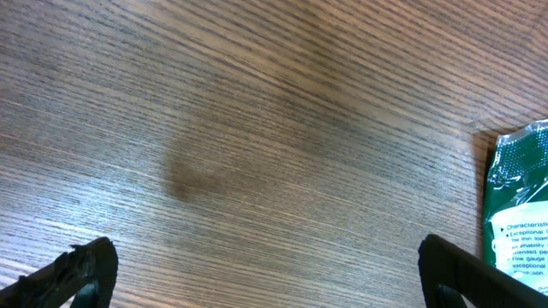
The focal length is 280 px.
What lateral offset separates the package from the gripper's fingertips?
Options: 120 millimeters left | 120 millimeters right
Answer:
120 millimeters right
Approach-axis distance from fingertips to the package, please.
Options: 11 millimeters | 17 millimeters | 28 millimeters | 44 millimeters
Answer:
44 millimeters
